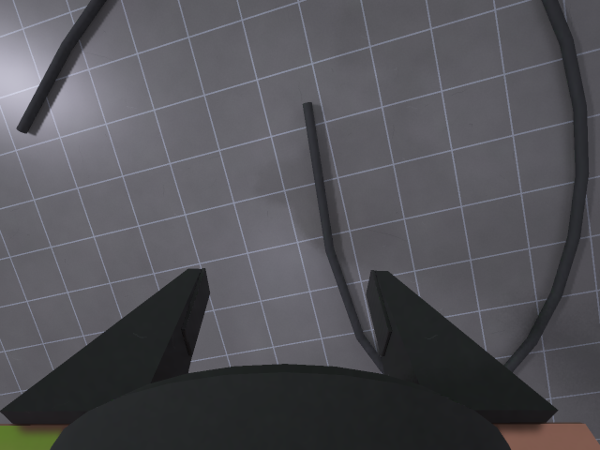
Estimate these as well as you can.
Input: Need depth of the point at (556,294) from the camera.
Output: 20.4 cm
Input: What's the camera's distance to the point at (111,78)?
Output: 21.5 cm
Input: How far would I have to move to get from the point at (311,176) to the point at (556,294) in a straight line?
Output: 17.3 cm
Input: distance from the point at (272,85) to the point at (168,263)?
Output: 14.3 cm
